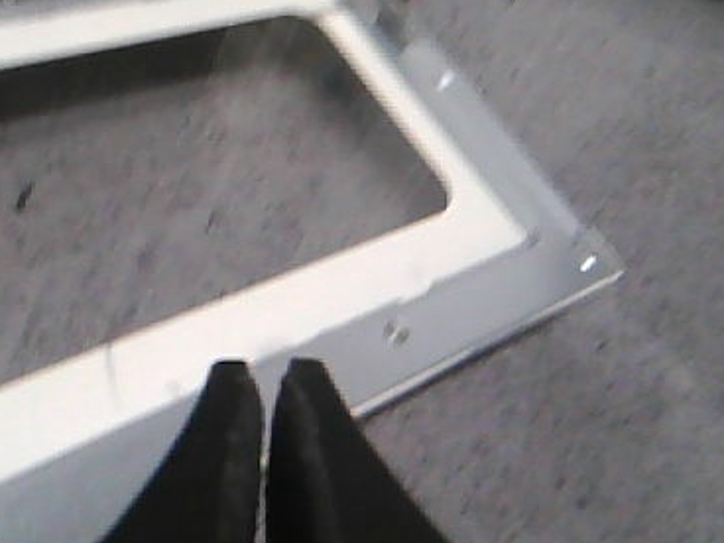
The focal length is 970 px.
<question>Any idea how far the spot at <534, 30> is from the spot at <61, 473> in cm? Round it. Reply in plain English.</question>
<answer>~28 cm</answer>
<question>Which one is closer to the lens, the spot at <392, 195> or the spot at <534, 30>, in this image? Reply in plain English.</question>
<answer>The spot at <392, 195>, I think.</answer>
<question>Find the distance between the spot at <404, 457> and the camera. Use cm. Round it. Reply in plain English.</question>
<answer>I'd estimate 26 cm.</answer>
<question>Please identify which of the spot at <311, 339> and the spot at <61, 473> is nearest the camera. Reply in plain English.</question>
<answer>Pretty sure it's the spot at <61, 473>.</answer>
